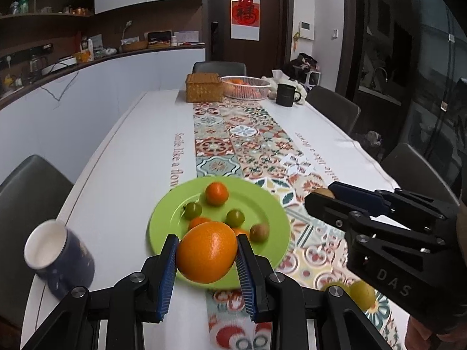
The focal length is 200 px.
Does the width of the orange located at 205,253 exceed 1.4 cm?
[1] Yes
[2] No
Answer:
1
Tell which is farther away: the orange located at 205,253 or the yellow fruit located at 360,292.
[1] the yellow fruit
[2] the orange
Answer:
1
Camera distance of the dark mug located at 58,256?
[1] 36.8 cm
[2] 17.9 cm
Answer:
2
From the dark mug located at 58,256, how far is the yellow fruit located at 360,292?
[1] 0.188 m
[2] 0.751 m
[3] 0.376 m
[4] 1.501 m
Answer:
3
